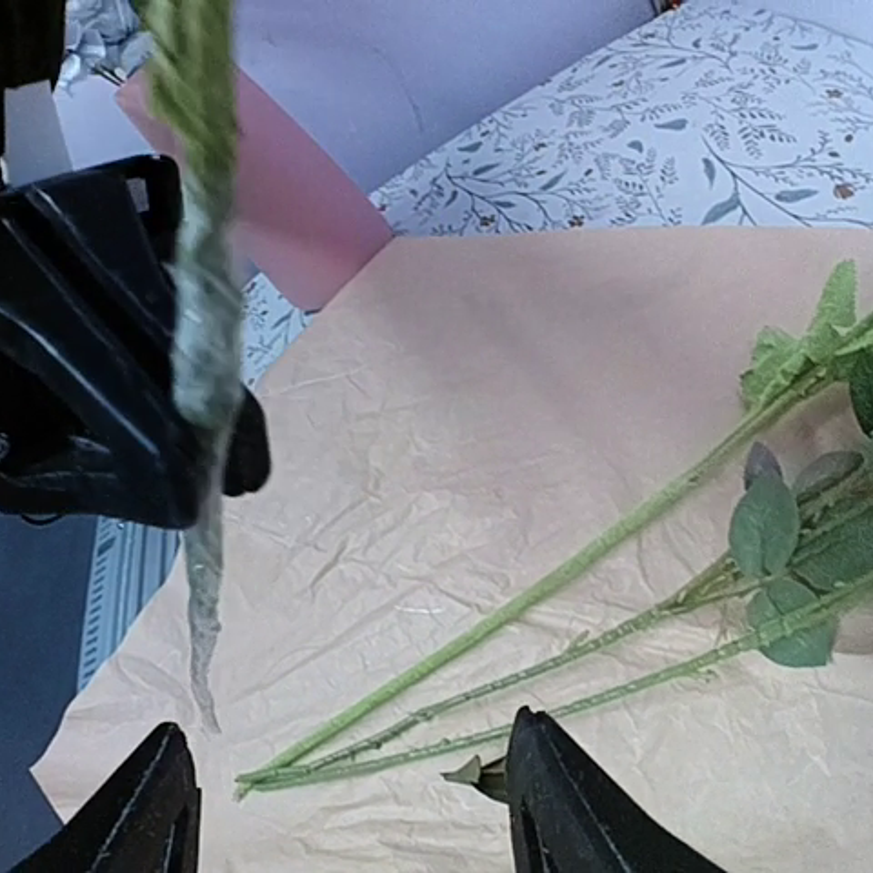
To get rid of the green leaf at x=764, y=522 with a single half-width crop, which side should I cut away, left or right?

right

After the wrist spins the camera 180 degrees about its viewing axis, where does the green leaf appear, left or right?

left

